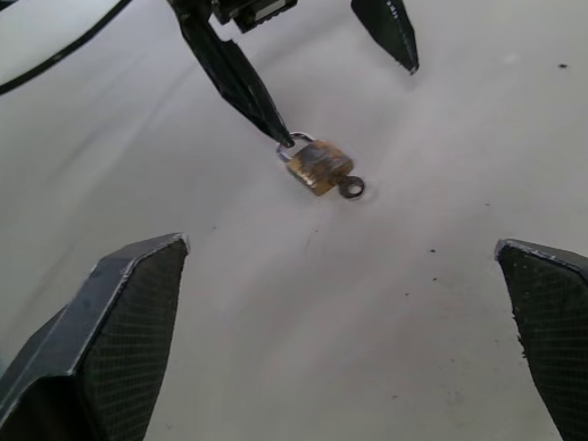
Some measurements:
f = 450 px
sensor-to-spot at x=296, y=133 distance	23.2 centimeters.
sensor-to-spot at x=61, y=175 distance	27.7 centimeters.
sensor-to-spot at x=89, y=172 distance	27.1 centimeters.
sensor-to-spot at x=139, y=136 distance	27.5 centimeters.
